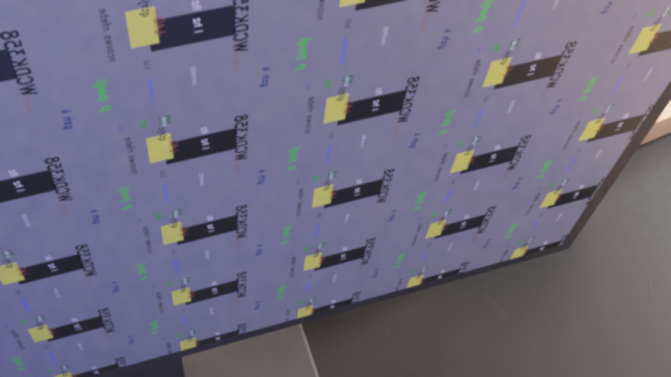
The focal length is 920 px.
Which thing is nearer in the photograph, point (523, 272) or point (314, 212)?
point (314, 212)

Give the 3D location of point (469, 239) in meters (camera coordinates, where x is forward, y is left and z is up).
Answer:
(0.479, -0.070, -0.027)

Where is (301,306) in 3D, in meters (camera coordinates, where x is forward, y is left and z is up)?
(0.482, 0.018, -0.062)

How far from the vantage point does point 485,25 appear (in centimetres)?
31.4

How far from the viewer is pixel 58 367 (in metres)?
0.448

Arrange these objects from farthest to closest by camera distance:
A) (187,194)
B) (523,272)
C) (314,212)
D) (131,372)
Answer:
(523,272) → (131,372) → (314,212) → (187,194)

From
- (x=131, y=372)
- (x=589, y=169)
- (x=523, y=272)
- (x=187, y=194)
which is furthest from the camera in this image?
(x=523, y=272)

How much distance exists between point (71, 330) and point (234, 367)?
0.187 metres

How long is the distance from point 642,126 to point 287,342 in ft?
0.905

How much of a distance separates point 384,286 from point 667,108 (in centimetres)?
32.0

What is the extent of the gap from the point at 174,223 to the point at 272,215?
0.141 feet

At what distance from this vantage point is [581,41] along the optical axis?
0.343m

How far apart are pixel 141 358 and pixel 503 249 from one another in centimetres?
20.2

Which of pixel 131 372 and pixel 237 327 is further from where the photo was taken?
pixel 131 372

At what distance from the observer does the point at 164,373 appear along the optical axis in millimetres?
531

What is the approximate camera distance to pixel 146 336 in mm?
450

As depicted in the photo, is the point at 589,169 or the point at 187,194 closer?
the point at 187,194

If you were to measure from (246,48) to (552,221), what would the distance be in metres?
0.262

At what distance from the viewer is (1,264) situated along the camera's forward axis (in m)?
0.346

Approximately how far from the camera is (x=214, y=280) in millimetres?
419

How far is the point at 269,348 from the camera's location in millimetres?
597

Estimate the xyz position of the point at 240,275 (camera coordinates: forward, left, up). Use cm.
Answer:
(42.4, 4.4, -4.0)

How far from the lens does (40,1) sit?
0.238 meters
